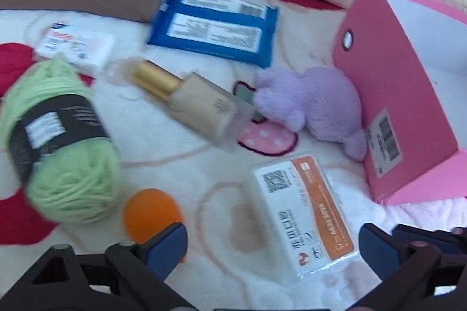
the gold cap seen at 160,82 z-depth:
24.1 cm
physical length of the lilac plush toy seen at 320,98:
10.2 cm
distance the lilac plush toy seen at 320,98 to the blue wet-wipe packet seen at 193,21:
15.0 cm
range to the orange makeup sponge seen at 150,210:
18.2 cm
